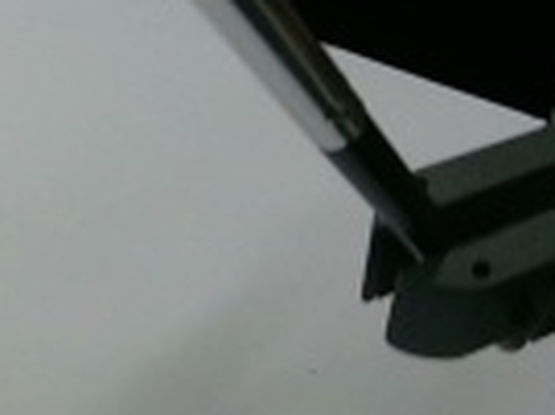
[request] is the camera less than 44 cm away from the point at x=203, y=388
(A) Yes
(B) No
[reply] (A) Yes
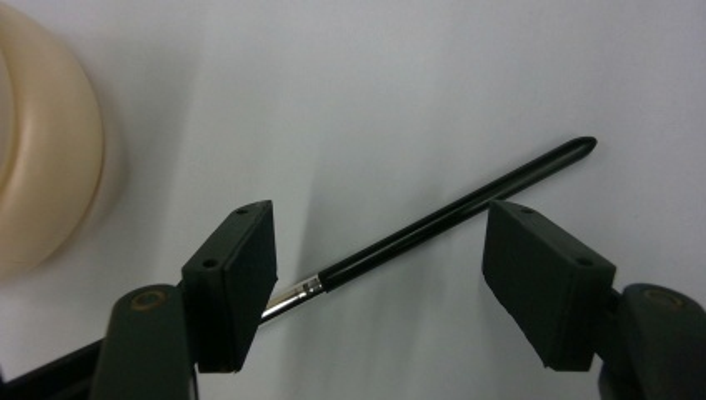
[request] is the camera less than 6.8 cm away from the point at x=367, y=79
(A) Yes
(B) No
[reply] (B) No
